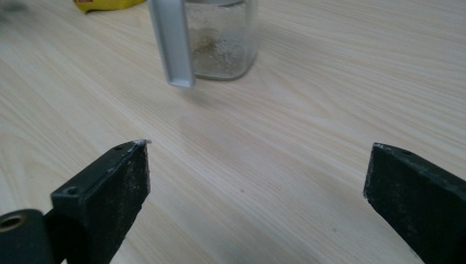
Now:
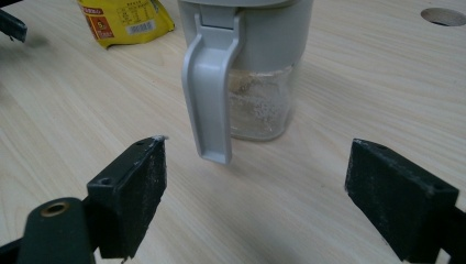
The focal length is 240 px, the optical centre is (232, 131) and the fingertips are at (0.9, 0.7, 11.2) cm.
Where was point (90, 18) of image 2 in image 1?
out of view
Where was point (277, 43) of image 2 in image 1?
out of view
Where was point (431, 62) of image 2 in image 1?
[377, 22]
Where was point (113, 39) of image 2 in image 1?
[92, 3]
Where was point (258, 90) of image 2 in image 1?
[217, 25]
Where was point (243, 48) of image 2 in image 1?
out of view
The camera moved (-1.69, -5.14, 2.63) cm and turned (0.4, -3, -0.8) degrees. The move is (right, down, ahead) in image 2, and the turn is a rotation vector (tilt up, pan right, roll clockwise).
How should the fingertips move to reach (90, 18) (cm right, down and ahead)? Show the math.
Same point in image 1: out of view, so can't triangulate
Estimated depth ~ 26.1 cm
Right of the camera ~ -15.6 cm
Down from the camera ~ -12.5 cm
From the fingertips = (right, down, depth) - fingertips = (-15.6, -12.5, 26.1) - (0.9, 0.7, 11.2) = (-16.5, -13.2, 14.9) cm
Would closing now pinch that exact spot? no
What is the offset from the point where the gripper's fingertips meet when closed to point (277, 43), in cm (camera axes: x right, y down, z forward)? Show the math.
Same point in image 1: out of view, so can't triangulate
Estimated depth ~ 12.6 cm
Right of the camera = (x - centre x) * depth / focal length = (277 - 232) * 12.6 / 240 = 2.4 cm
Down from the camera = (y - centre y) * depth / focal length = (43 - 131) * 12.6 / 240 = -4.6 cm
From the fingertips = (right, down, depth) - fingertips = (2.4, -4.6, 12.6) - (0.9, 0.7, 11.2) = (1.5, -5.3, 1.4) cm
Would closing now pinch that exact spot? no
